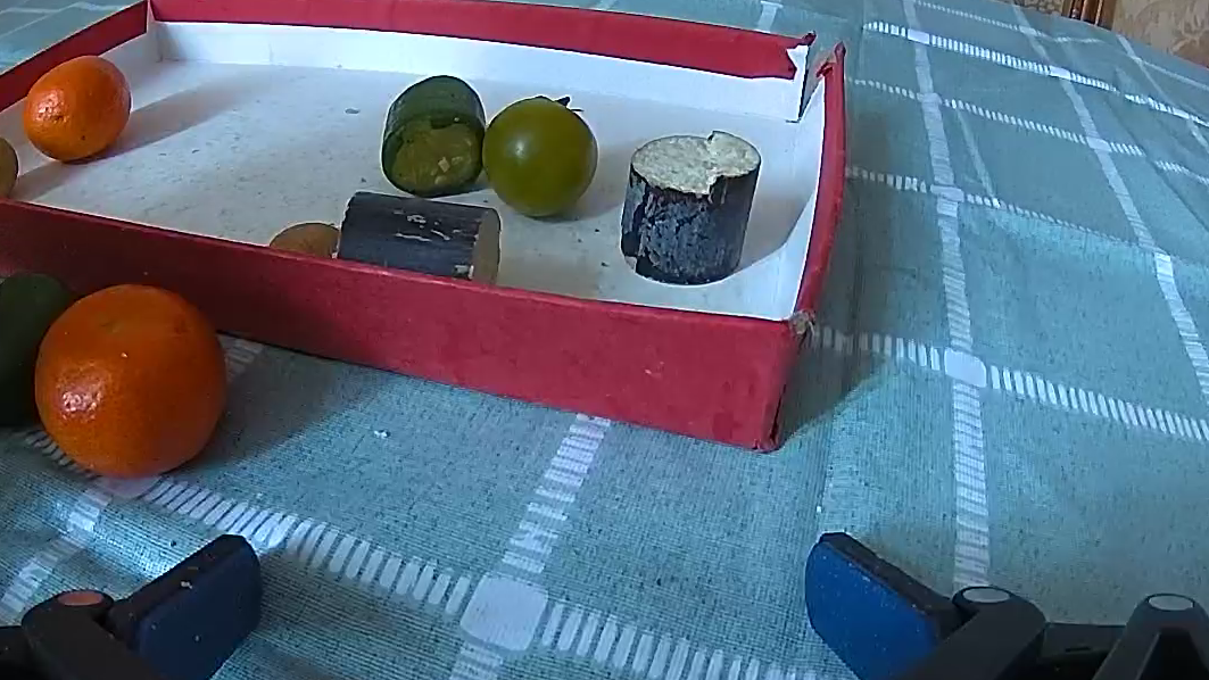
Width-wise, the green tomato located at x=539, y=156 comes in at 3.4 centimetres.
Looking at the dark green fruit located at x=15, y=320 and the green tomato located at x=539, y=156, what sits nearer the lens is the dark green fruit.
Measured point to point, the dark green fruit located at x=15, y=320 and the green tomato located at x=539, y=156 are 15.0 centimetres apart.
